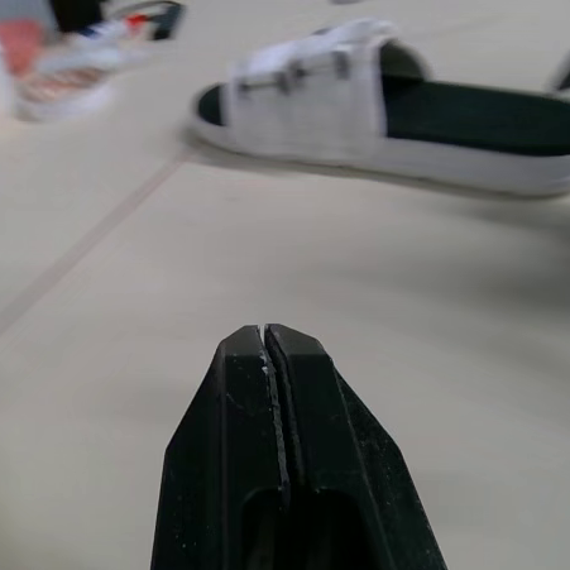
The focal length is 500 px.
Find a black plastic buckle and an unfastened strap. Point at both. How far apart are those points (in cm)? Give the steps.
Black plastic buckle: pixel (287, 492), depth ≈ 6.0 cm
Unfastened strap: pixel (305, 97), depth ≈ 30.0 cm
Offset across the image ≈ 15.3 cm
Depth offset = 30.0 - 6.0 = 24.0 cm
Straight-line distance = √(offset across the image² + depth offset²) = √(15.3² + 24.0²) = 28.5 cm
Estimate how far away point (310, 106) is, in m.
0.300
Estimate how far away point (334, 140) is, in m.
0.303
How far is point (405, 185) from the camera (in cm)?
29.4
